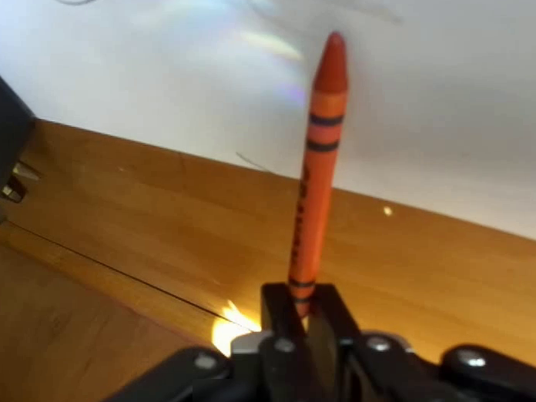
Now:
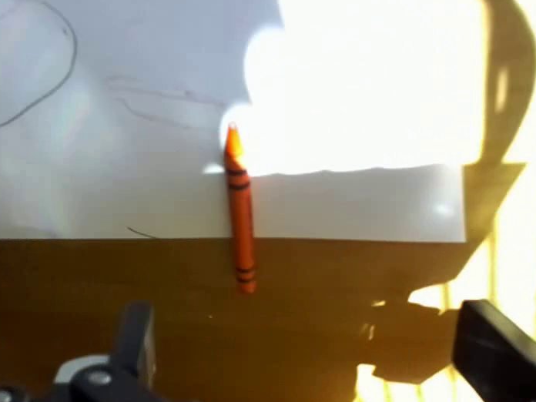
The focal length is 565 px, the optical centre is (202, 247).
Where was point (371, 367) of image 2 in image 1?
hidden
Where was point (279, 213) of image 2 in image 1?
[447, 182]
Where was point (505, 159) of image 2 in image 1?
out of view
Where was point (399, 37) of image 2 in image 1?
out of view
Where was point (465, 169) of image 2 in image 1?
out of view
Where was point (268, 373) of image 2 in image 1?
hidden
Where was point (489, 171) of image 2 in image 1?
out of view
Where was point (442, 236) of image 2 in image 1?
out of view
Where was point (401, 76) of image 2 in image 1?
out of view
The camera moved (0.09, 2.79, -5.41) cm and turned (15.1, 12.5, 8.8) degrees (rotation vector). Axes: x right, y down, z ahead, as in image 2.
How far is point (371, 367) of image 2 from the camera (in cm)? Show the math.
In image 1: hidden, so can't triangulate
Depth ≈ 26.4 cm
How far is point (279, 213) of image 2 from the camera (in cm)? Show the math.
In image 1: (447, 182)
Lens distortion: small
Corrected for the turn = (447, 182) rotated by (-15.1, -12.5, -8.8) degrees = (310, 306)
Disparity in y = 306 - 213 = 93 px
Pixels from centre = 306 - 247 = 59 px
Depth = (focal length × move down - pixels from centre × move ahead) / disparity = (565 × 2.79 - 59 × (-5.41)) / 93 = (1576.35 - (-319.19)) / 93 = 1895.54 / 93 = 20.4 cm
